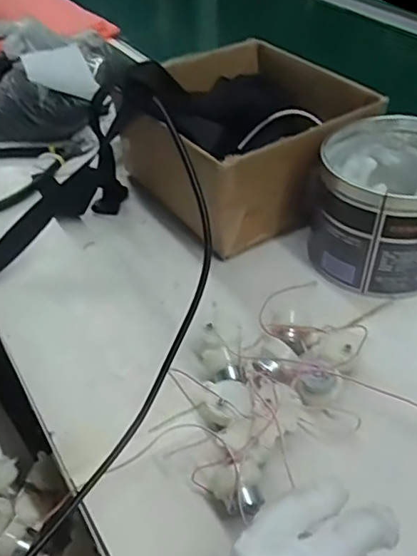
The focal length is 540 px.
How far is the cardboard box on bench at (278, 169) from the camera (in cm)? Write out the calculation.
Opposite edges: (349, 79), (220, 258)
Physical size ~ 23.0 cm
Size in the image = sqrt((349 - 220)**2 + (258 - 79)**2) = 221 px
Depth = focal length * physical size / size in the image = 540 * 23.0 / 221 = 56.2 cm
